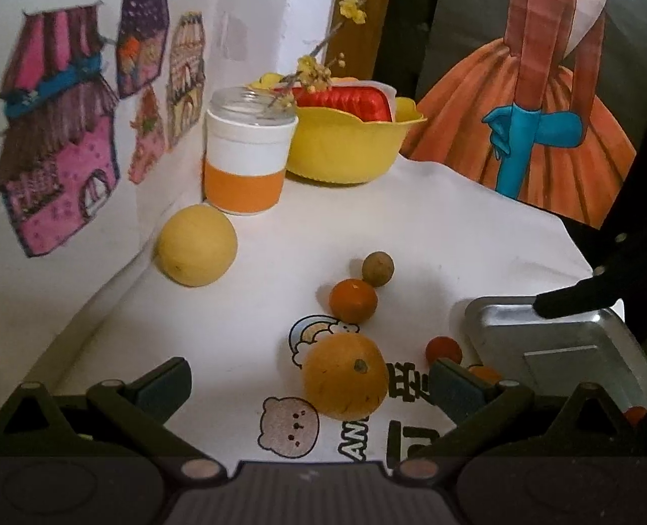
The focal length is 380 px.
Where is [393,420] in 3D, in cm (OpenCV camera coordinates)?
(4.2, 9.3, 20.4)

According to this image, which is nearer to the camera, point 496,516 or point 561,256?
point 496,516

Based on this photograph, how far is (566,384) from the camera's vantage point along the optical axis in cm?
24.5

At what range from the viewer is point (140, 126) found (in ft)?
0.627

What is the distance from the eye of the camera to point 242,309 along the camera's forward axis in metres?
0.254

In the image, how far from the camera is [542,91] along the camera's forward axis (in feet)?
2.153

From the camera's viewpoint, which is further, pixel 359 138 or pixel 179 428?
pixel 359 138

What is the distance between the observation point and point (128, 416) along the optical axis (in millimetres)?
77

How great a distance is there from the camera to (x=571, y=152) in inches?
28.28

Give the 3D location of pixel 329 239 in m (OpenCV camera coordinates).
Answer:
(0.005, -0.021, 0.349)

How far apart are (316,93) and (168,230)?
26.5cm

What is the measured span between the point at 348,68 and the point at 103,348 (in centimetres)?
50.9

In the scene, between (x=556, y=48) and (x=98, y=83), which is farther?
(x=556, y=48)

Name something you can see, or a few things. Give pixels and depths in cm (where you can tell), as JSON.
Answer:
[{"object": "jar", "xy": [249, 159], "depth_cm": 31.6}, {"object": "yellow fruit", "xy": [197, 244], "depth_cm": 23.8}, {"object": "red fruit", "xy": [443, 350]}, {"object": "brown round fruit", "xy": [378, 268], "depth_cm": 29.2}, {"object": "metal tray", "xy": [553, 340], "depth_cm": 28.3}, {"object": "printed white cloth", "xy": [407, 234], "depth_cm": 38.4}]

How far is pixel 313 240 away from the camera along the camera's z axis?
34.2 cm

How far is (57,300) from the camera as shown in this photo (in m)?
0.152

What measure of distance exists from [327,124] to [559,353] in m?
0.308

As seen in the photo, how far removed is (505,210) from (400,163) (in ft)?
0.574
